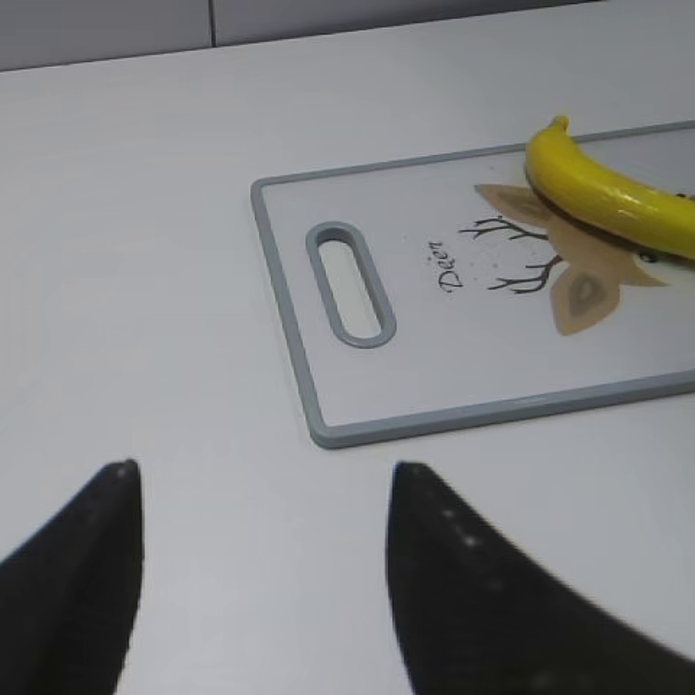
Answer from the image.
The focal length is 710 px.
The scene depth at the banana at pixel (600, 196) is 0.447 meters.
Measured against the claw, the banana at pixel (600, 196) lies right.
